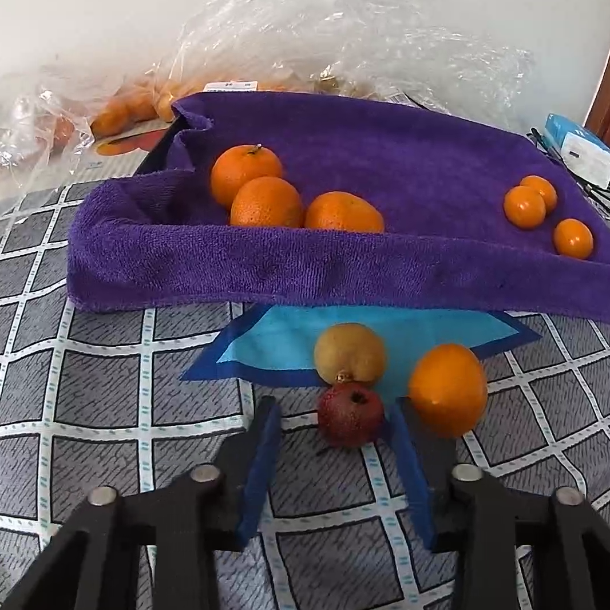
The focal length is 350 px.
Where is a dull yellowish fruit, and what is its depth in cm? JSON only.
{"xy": [348, 349], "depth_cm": 12.5}
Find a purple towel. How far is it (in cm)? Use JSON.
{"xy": [151, 240], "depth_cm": 12.5}
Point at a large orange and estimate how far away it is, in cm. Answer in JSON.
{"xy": [447, 388], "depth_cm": 11.5}
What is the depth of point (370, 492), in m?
0.11
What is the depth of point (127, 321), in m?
0.14
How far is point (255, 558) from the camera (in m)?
0.09
